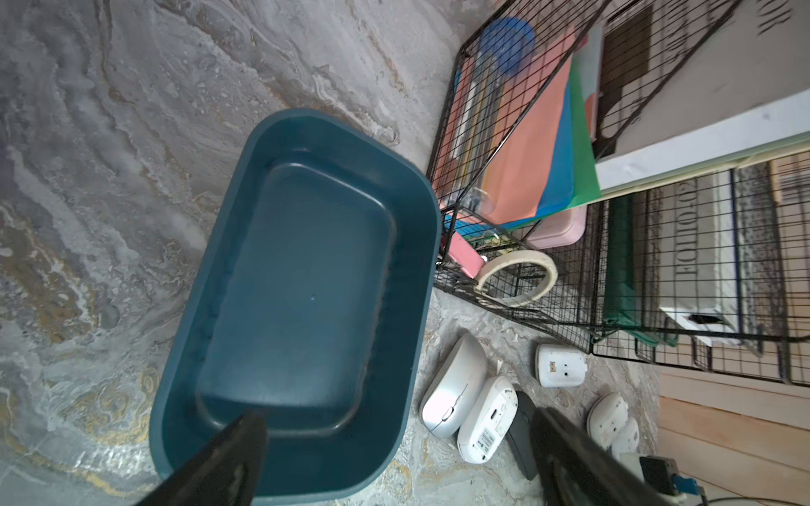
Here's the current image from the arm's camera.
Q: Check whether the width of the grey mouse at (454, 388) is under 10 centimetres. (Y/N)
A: Y
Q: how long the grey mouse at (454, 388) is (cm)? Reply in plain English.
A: Roughly 10.5 centimetres at its longest.
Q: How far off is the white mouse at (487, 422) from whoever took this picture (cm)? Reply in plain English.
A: Roughly 31.2 centimetres from the viewpoint.
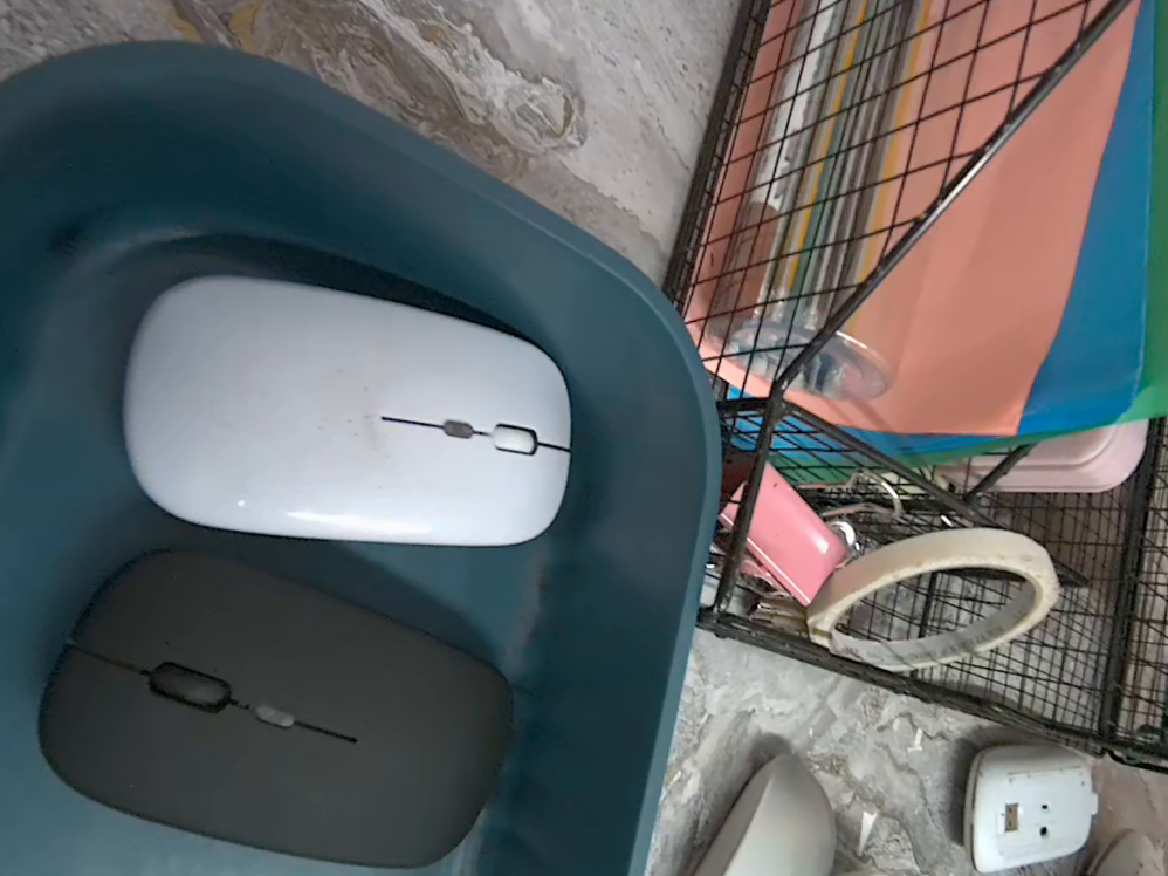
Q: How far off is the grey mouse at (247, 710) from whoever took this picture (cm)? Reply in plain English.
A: Roughly 18.0 centimetres from the viewpoint.
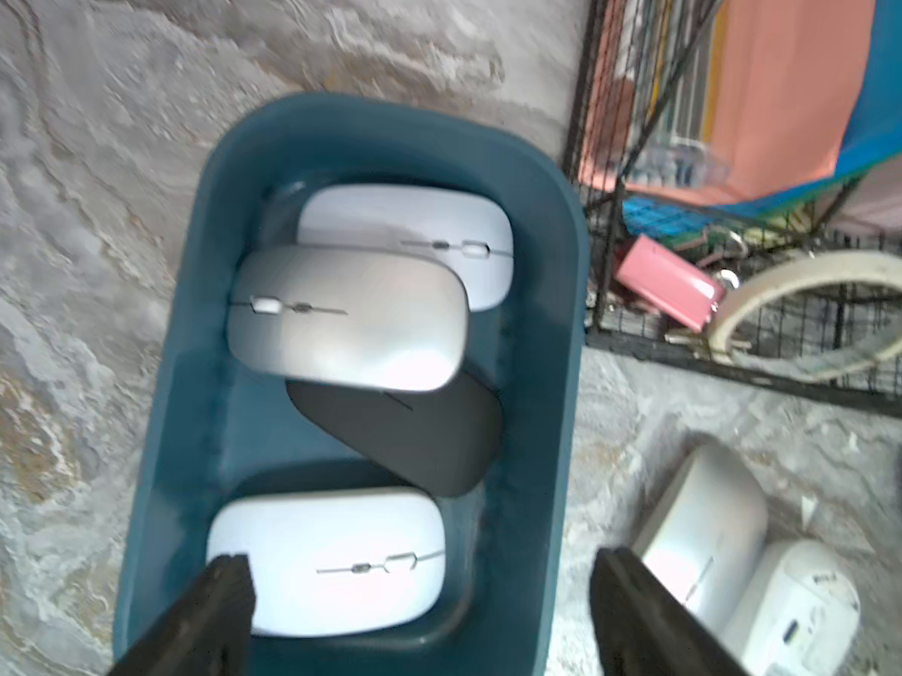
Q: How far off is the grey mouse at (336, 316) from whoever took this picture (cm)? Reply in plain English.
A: Roughly 21.8 centimetres from the viewpoint.
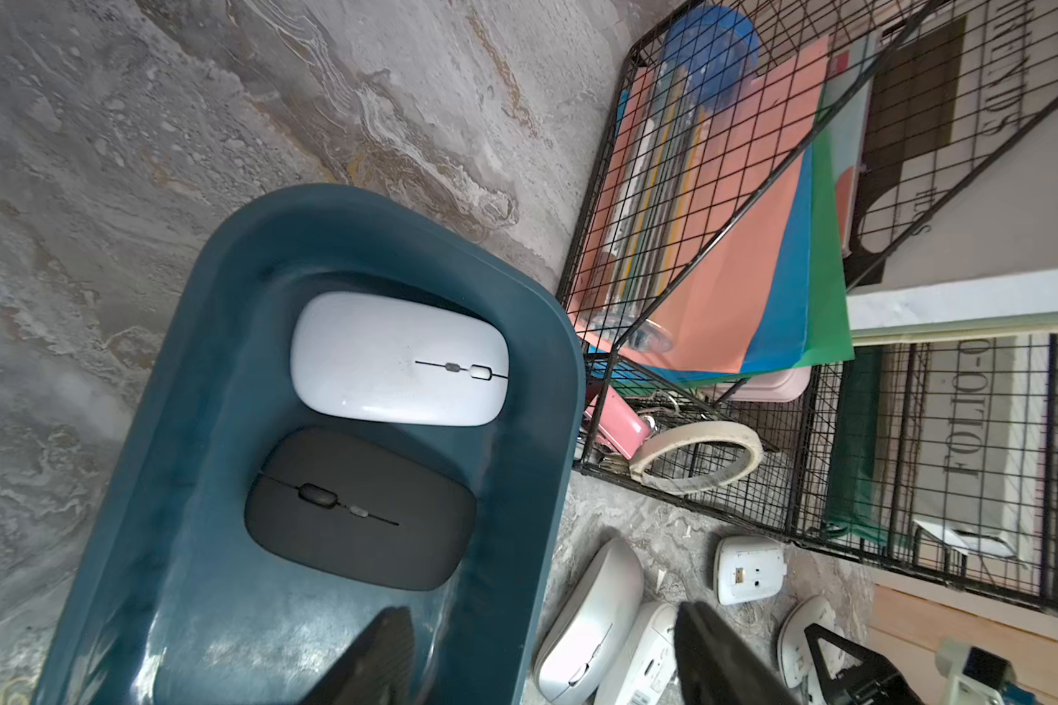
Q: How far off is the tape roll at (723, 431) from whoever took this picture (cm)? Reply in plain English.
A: Roughly 26.3 centimetres from the viewpoint.
